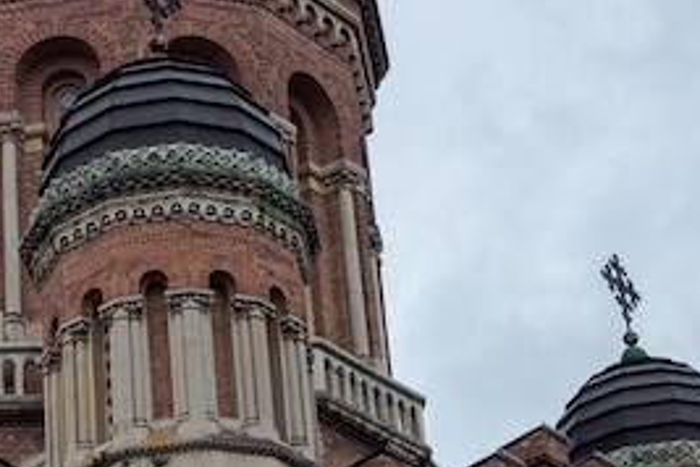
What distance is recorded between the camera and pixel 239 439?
24305 mm

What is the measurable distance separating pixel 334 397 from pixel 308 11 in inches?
238

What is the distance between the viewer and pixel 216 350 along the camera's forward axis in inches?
992

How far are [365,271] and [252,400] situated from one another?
8.60m

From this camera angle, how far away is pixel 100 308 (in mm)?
25550

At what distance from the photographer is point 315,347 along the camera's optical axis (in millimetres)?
30739

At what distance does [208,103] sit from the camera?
2645cm

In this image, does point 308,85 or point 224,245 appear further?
point 308,85

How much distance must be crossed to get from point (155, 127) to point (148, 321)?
1932mm

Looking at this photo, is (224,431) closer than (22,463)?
Yes

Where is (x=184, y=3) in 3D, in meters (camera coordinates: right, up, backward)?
(-2.00, 2.78, -33.64)

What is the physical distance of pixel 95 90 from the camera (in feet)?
89.3

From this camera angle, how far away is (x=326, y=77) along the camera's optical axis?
3449 centimetres

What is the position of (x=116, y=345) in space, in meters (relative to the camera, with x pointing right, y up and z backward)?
(-2.12, -1.01, -25.21)

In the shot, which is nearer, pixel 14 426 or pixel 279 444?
pixel 279 444

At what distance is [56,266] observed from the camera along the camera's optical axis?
2621 centimetres

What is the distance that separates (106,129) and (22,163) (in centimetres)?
625

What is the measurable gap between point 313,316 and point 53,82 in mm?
4535

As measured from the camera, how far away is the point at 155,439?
2448cm

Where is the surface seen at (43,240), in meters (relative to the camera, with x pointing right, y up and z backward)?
(-2.93, -0.07, -26.46)

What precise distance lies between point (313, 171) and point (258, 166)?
7784 millimetres
